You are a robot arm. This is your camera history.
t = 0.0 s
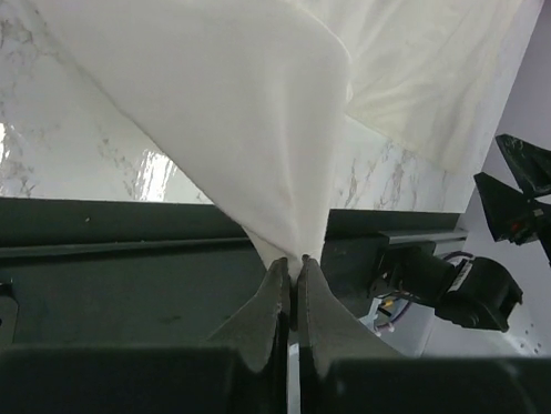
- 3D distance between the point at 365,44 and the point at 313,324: 13.1 inches
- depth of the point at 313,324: 3.4 inches
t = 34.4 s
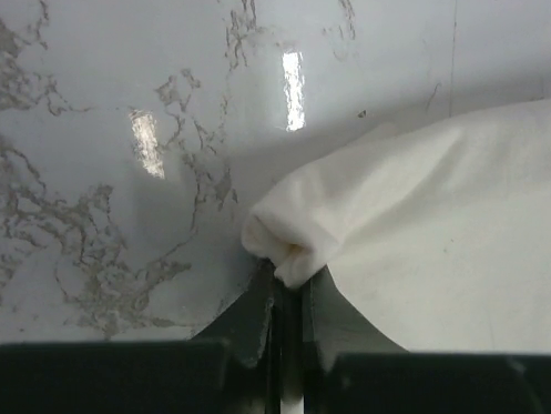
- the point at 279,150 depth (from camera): 5.6 inches
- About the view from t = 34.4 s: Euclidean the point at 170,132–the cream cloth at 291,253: 1.9 inches
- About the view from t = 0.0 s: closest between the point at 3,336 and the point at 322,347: the point at 322,347
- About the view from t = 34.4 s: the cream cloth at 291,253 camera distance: 5.2 inches
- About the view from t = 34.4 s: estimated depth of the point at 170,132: 4.8 inches
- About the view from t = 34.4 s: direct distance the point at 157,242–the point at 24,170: 1.5 inches
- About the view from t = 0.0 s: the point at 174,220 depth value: 11.2 inches
